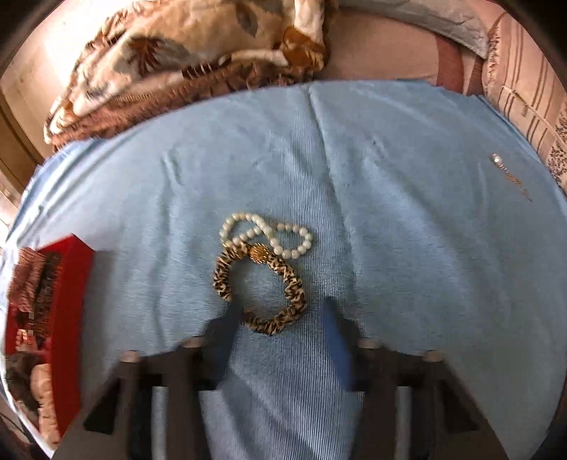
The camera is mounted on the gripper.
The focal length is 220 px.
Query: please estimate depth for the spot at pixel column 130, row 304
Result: I'd say 139 millimetres.
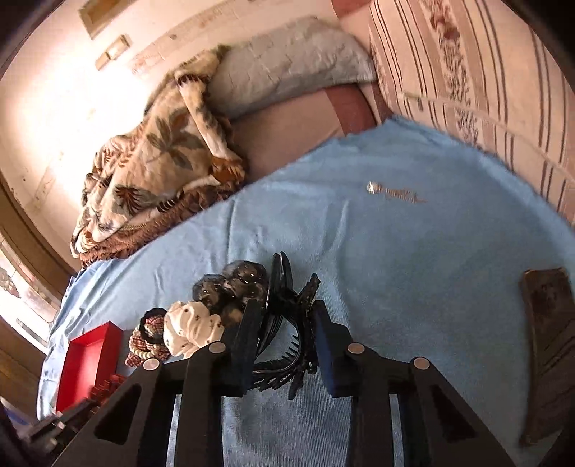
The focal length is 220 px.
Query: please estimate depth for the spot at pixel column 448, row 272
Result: I'd say 166 millimetres.
